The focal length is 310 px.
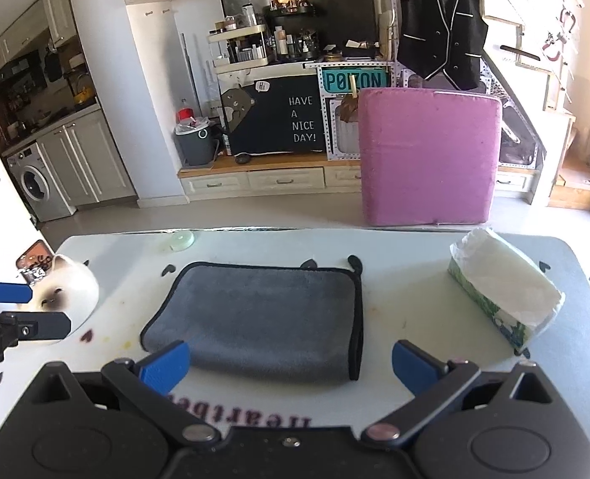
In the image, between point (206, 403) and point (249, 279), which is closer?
point (206, 403)

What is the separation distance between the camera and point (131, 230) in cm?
206.1

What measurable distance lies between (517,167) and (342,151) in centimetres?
117.2

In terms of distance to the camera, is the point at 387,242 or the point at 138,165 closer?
the point at 387,242

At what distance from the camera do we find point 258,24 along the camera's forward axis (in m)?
1.470

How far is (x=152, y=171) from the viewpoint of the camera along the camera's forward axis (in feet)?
6.728

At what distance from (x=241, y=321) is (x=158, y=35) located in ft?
6.816

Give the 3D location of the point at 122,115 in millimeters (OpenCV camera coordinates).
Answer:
(-1155, -858, 1765)

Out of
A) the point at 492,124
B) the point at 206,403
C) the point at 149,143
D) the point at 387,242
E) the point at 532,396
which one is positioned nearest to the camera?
the point at 532,396

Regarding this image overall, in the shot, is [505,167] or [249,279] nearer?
[249,279]

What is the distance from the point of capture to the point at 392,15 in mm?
1230

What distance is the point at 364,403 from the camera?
32.2cm

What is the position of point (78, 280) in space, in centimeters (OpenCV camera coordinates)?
(-39.0, 6.5, 46.1)

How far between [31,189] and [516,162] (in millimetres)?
3987

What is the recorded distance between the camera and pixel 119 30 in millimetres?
1352

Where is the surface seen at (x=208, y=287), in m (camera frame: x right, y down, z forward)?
(-0.138, 0.075, 0.484)

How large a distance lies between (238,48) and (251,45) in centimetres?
7.3

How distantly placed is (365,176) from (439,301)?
1251 mm

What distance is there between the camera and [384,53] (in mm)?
1494

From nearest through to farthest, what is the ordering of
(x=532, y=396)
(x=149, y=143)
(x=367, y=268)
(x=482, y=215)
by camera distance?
(x=532, y=396) < (x=367, y=268) < (x=482, y=215) < (x=149, y=143)

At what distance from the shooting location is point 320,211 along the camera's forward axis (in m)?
1.871

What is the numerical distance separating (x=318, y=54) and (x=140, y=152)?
4.399ft

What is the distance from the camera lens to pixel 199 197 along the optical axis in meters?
2.159
